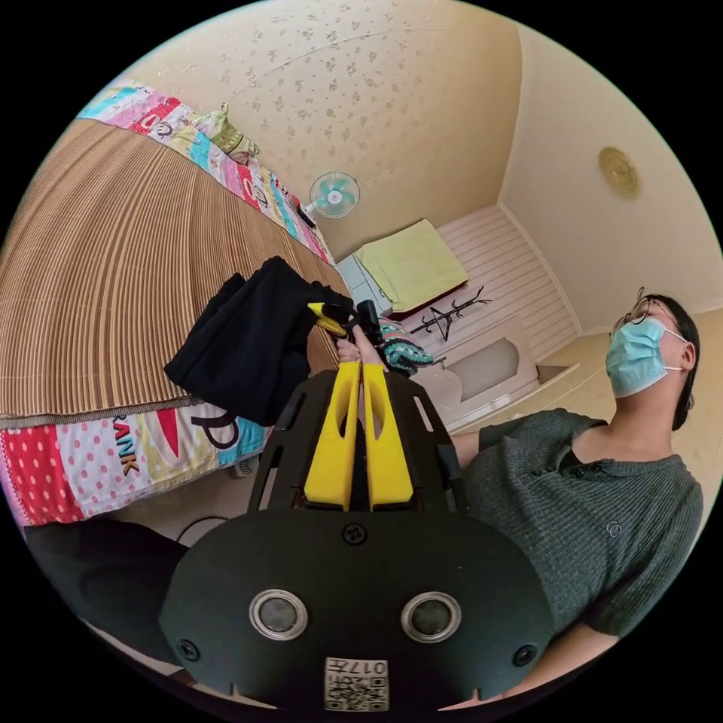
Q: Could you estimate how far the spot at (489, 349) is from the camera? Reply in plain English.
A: The spot at (489, 349) lies at roughly 2.30 m from the camera.
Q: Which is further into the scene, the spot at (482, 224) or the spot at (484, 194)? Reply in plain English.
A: When the spot at (482, 224) and the spot at (484, 194) are compared by camera distance, the farther is the spot at (482, 224).
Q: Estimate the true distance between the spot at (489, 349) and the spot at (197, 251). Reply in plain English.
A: distance from the spot at (489, 349) to the spot at (197, 251) is roughly 2.72 m
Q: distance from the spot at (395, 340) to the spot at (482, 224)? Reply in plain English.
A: The direct distance between the spot at (395, 340) and the spot at (482, 224) works out to 2.71 m.
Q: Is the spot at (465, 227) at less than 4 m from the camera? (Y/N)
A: Y
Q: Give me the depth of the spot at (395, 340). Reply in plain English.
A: Measured from the camera, the spot at (395, 340) is 0.97 m away.
